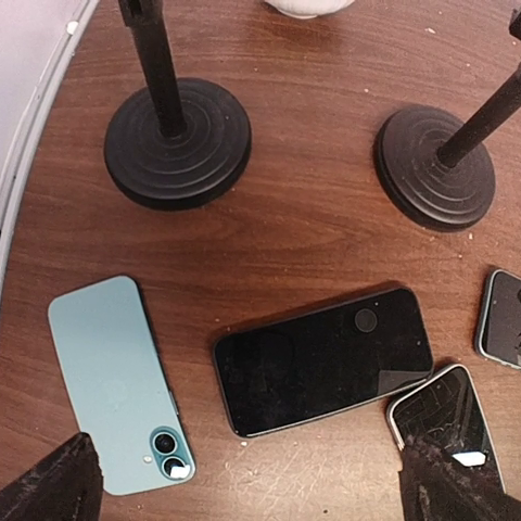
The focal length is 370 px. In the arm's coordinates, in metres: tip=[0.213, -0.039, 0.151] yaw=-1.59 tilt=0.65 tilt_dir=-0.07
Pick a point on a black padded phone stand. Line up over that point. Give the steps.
Black padded phone stand: at (178, 140)
Where the gripper would land: (242, 400)
Error right in the picture ≈ -0.047 m
Error up in the picture ≈ 0.175 m
Picture right, in the arm's axes = (cos(yaw), sin(yaw)) = (cos(-1.59), sin(-1.59)) = (-0.019, -1.000)
Picture up, in the arm's axes = (-sin(yaw), cos(yaw)) = (1.000, -0.019)
Move = error right × picture right + error up × picture up = -0.047 × (-0.019, -1.000) + 0.175 × (1.000, -0.019) = (0.176, 0.044) m
Target = tip + move = (0.213, -0.039) + (0.176, 0.044) = (0.389, 0.005) m
Distance to move = √(0.176² + 0.044²) = 0.181 m
Lined up before moving (within 0.02 m)? 0.181 ≥ 0.02, so no
